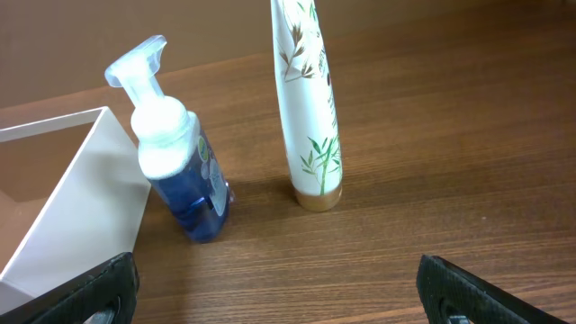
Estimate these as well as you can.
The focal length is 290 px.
Q: For alignment with the blue pump bottle at 178,153, would you move the gripper left or right? Answer in JSON.
A: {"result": "left"}
Q: left or right for the white tube at 308,108
Answer in JSON.
A: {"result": "right"}
Q: How far does the hand need to go straight ahead to be even with the white tube at 308,108, in mm? Answer in JSON.
A: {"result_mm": 129}
Q: How far forward is the blue pump bottle at 178,153, measured from the fingertips along where the gripper points, in mm? Answer in JSON.
A: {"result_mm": 129}
Q: Am I supposed to move up or down in my camera frame to point at the white tube at 308,108? Answer in JSON.
A: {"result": "up"}
